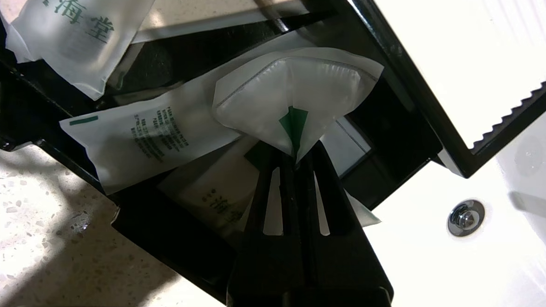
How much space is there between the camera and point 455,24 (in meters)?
0.117

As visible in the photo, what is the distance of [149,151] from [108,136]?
0.053 feet

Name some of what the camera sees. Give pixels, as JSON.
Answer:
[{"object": "translucent white sachet", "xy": [296, 91]}]

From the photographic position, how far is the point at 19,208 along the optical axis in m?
0.159

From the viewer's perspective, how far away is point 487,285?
0.458 m

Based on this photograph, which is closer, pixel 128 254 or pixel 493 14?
pixel 493 14

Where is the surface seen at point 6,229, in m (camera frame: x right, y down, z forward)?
(-0.146, 0.042, 0.161)

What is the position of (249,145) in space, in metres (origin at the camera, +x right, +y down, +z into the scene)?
(-0.012, -0.004, 0.153)

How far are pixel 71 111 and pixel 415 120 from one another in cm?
15.6

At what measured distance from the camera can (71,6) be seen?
0.359ft

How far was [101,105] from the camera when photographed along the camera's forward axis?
14.3 cm

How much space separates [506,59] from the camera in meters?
0.126

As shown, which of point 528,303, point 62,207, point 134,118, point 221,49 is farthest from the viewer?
point 528,303

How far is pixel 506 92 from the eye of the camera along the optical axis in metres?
0.128

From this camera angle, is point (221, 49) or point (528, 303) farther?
point (528, 303)

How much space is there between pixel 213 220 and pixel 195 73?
77 mm

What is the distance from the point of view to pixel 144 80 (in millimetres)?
143

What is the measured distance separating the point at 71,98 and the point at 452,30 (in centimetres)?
16.7
